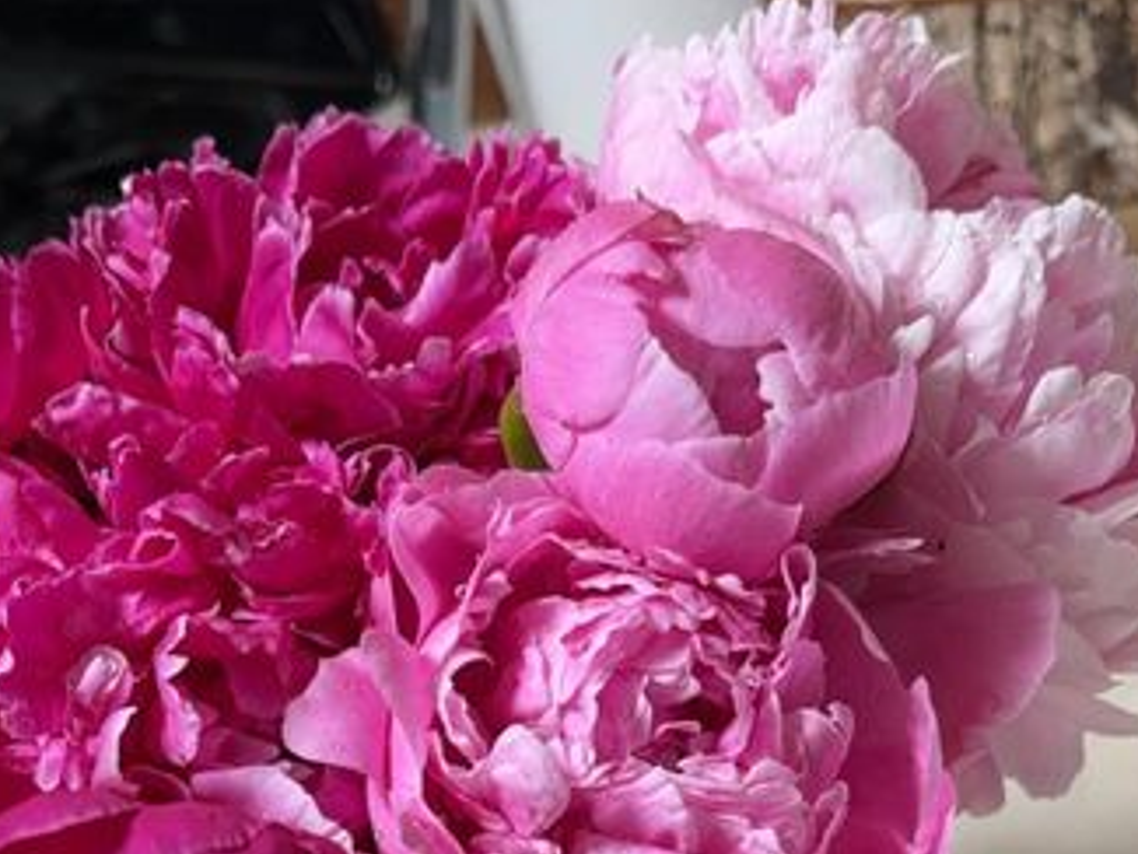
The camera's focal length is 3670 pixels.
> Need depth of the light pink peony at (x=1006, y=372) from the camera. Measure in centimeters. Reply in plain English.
Along the camera's viewing axis, the light pink peony at (x=1006, y=372) is 63.1 cm out.
